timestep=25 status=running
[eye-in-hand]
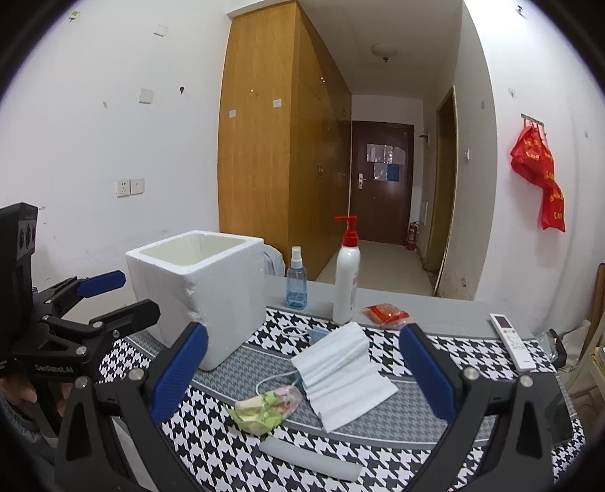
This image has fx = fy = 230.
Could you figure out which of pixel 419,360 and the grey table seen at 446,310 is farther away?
the grey table seen at 446,310

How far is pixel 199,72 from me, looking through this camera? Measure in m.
about 1.094 m

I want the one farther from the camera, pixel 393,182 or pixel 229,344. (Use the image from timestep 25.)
pixel 393,182

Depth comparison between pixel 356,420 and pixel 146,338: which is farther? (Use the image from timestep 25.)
pixel 146,338

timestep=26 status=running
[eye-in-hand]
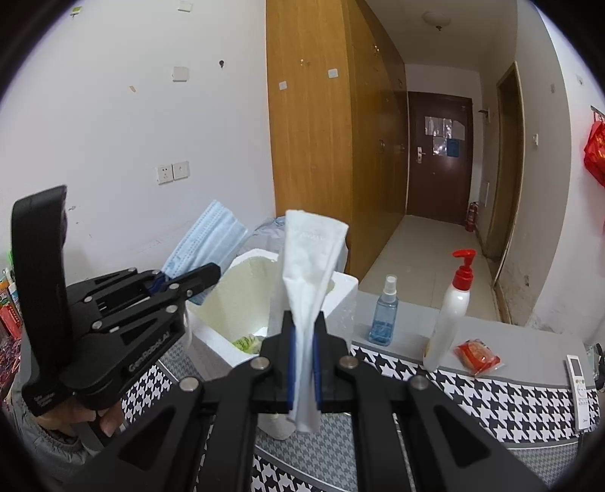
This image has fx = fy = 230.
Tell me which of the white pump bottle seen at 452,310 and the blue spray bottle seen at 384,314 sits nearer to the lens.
the white pump bottle

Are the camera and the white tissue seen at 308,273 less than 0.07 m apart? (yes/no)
no

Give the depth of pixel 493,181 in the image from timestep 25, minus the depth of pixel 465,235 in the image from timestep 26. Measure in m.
-1.731 m

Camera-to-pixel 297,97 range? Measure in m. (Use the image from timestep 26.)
about 1.207 m

